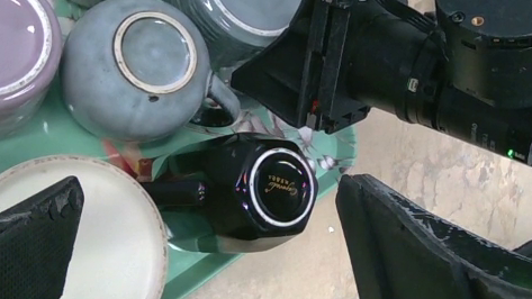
distance from fingertips to the black mug located at 233,189?
A) 5.3 inches
B) 3.7 inches
Answer:
A
